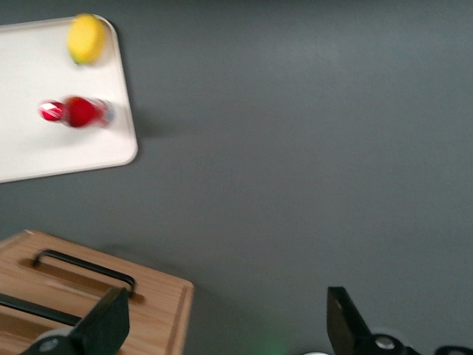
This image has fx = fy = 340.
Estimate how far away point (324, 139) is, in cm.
66.3
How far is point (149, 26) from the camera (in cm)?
60.6
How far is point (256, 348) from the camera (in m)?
0.73
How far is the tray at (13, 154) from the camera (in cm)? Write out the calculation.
True span ≈ 27.2 cm
Edges: (31, 22), (50, 175)
Span in the image = √((50 - 31)² + (175 - 22)²) = 154 px
Distance from the camera = focal length · true span / span in the image = 340 · 27.2 / 154 = 60.1 cm
